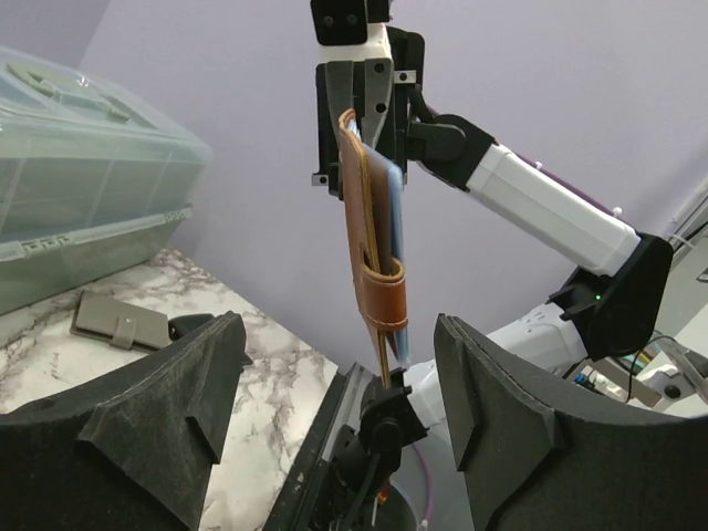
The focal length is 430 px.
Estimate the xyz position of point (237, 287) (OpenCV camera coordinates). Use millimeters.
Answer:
(-235, 32, 845)

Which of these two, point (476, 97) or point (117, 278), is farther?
point (476, 97)

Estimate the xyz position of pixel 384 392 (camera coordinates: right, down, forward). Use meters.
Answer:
(0.031, 0.140, 0.500)

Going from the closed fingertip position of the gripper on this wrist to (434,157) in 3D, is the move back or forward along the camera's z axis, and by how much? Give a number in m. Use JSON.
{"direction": "forward", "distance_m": 0.246}

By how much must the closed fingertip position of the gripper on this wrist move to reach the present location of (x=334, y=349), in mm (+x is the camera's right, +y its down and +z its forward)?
(-38, 133, 693)

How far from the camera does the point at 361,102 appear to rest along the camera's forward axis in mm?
319

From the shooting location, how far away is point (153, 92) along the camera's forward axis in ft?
2.609

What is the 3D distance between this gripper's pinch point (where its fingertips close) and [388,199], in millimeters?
48

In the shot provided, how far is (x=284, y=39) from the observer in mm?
744

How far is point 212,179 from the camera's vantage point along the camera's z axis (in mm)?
812

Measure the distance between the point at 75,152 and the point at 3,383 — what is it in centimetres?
21.6

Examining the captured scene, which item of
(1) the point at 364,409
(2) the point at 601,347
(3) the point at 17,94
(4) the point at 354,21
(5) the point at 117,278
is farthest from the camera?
(5) the point at 117,278

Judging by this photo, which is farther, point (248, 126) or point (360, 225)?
point (248, 126)

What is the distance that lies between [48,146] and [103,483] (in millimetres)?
386

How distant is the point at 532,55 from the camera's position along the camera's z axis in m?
0.685

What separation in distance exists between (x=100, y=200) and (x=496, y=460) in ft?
1.614

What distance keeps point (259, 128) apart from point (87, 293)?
41.4 centimetres

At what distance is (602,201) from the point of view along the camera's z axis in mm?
714

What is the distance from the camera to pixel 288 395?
0.630 m

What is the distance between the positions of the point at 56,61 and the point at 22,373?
61.9 centimetres

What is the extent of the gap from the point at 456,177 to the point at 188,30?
2.073 ft

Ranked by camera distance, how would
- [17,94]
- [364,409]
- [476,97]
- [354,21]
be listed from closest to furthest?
[354,21]
[17,94]
[364,409]
[476,97]

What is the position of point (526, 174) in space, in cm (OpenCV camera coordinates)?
(16.0, -9.2, 41.1)

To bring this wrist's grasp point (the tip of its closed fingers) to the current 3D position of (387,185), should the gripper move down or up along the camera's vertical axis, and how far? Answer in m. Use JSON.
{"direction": "up", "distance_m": 0.049}

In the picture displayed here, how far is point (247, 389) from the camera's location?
583 mm

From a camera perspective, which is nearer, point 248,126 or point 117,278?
point 117,278

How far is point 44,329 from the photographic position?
45.9cm
